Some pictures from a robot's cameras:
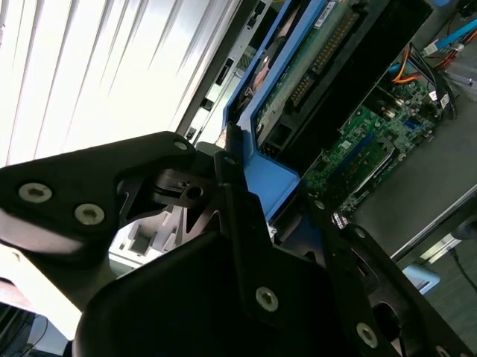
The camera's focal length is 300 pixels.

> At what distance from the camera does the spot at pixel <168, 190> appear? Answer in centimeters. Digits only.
10.4
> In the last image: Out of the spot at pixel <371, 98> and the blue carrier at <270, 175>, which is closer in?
blue carrier at <270, 175>
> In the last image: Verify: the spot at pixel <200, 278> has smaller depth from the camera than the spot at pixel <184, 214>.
Yes.
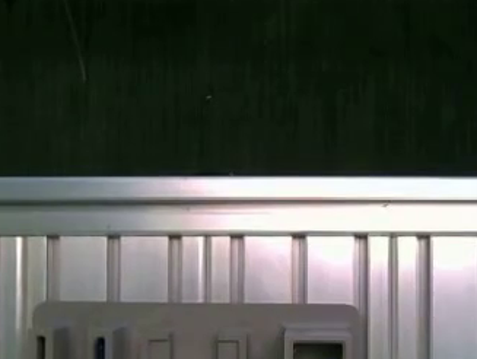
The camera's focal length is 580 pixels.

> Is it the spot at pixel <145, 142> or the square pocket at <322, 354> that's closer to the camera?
square pocket at <322, 354>
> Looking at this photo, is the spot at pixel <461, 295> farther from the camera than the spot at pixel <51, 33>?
No.
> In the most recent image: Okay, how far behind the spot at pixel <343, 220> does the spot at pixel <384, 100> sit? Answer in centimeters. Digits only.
82.4
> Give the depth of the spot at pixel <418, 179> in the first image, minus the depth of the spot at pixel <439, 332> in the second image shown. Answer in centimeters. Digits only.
9.2
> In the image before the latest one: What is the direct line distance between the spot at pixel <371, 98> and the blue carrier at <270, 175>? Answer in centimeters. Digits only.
37.3
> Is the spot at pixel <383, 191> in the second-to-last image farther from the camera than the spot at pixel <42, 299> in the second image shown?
Yes.
